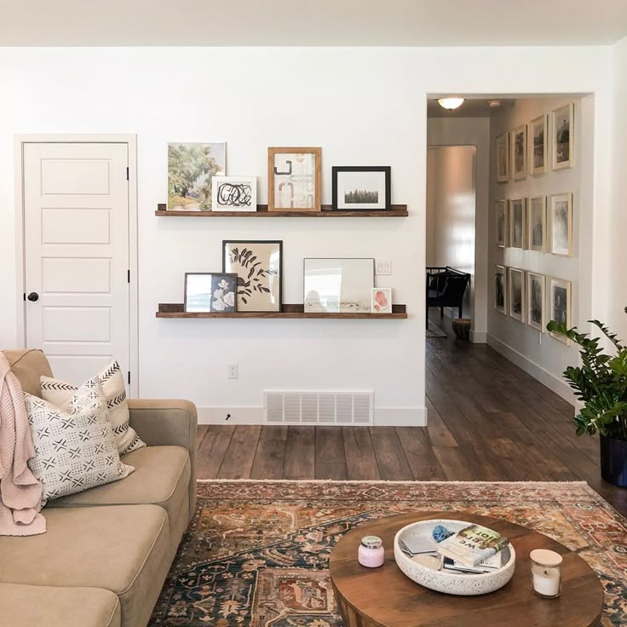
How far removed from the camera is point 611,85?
496 centimetres

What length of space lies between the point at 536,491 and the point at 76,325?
3.27 meters

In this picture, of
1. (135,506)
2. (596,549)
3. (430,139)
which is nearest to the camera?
(135,506)

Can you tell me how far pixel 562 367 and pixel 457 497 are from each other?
8.77ft

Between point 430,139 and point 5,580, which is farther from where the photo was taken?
point 430,139

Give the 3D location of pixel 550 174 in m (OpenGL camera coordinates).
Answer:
(2.01, 1.18, -6.23)

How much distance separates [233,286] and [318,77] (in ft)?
5.06

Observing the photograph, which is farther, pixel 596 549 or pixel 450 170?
pixel 450 170

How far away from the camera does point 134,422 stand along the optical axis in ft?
10.5

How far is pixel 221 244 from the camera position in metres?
5.09

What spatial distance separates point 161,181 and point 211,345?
1195mm

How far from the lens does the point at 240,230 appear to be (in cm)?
509

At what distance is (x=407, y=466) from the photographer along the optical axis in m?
4.29

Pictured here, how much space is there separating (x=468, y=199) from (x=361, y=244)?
177 inches

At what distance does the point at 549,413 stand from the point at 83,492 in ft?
12.6

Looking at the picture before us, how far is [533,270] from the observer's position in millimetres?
6801

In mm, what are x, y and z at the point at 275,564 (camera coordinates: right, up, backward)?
(-155, -1024, -2994)

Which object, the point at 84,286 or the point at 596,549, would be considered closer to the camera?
the point at 596,549

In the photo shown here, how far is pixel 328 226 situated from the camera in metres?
5.08

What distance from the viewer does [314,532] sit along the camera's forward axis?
130 inches

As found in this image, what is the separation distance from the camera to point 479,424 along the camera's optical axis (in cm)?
519

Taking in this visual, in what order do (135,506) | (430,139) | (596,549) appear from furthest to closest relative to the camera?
(430,139) > (596,549) > (135,506)

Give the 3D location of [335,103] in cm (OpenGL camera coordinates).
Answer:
(15, 144, -501)
